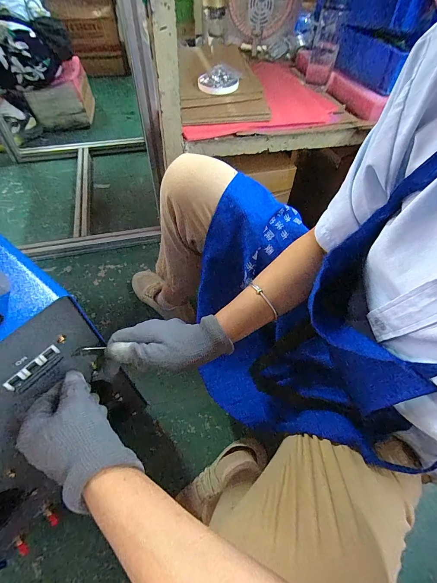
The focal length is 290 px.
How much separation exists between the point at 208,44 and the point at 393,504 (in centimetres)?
112.9

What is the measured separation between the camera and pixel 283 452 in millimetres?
356

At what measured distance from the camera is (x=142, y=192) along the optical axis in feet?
3.768

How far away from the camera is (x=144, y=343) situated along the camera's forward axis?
1.067 ft

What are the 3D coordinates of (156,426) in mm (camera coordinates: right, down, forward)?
(-140, 303, 646)

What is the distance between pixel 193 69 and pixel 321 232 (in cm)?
80.4

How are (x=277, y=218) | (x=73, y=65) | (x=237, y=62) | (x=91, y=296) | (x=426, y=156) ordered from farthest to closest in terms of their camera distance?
(x=73, y=65)
(x=237, y=62)
(x=91, y=296)
(x=277, y=218)
(x=426, y=156)

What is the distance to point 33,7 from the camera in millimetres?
1148

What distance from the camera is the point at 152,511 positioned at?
20.3cm

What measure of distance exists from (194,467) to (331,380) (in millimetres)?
384

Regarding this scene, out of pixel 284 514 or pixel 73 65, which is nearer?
pixel 284 514

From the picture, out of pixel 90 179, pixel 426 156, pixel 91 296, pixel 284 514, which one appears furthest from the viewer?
pixel 90 179

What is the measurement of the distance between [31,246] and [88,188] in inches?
13.30

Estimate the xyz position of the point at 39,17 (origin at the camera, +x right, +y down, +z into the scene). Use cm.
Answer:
(-72.1, -110.4, 116.4)

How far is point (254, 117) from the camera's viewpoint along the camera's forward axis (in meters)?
0.657

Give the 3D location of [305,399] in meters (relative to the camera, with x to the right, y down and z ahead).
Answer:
(0.120, 0.149, 0.397)

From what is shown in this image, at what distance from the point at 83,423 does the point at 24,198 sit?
3.815ft

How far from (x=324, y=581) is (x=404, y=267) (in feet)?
0.823

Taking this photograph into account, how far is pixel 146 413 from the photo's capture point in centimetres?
65.7

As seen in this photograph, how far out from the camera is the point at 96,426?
245 mm

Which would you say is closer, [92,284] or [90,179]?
[92,284]

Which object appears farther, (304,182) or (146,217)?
(146,217)

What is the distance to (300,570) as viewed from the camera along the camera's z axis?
227 millimetres
